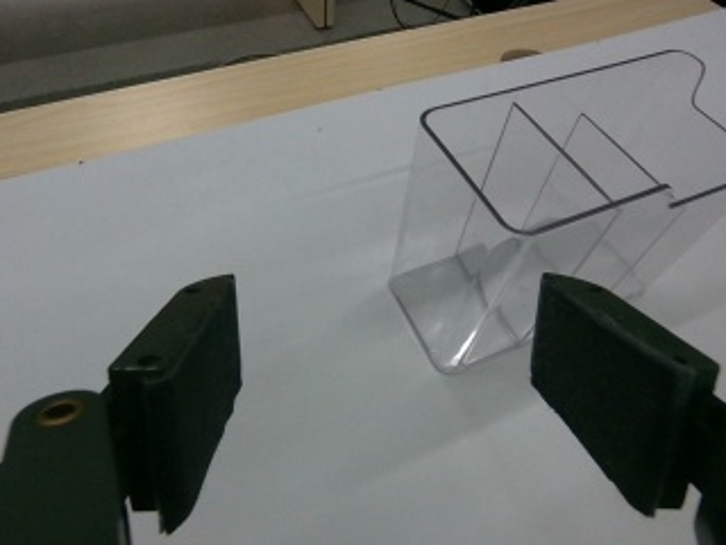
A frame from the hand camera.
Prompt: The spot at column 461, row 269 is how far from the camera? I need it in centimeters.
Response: Roughly 17.6 cm from the viewpoint.

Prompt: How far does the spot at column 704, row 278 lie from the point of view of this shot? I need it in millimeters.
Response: Depth: 270 mm.

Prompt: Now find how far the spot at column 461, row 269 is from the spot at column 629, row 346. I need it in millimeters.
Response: That's roughly 102 mm.

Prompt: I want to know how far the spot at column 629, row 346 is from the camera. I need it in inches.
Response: Its depth is about 2.9 in.

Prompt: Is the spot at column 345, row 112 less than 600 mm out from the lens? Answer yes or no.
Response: Yes

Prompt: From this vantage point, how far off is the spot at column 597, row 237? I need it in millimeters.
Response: Its depth is about 168 mm.

